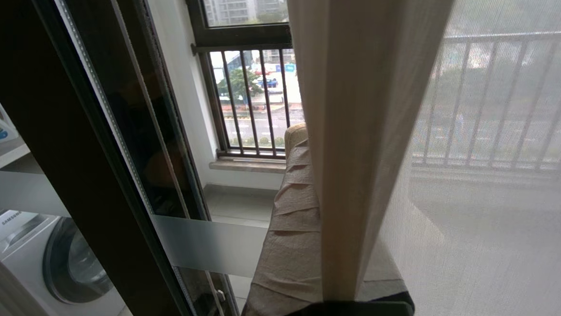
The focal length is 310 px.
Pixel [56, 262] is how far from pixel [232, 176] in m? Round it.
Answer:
1.2 m.
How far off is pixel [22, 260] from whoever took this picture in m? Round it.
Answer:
1.1 m.
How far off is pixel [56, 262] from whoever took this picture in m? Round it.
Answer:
1.2 m.
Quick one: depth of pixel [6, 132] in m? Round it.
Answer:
1.3 m.
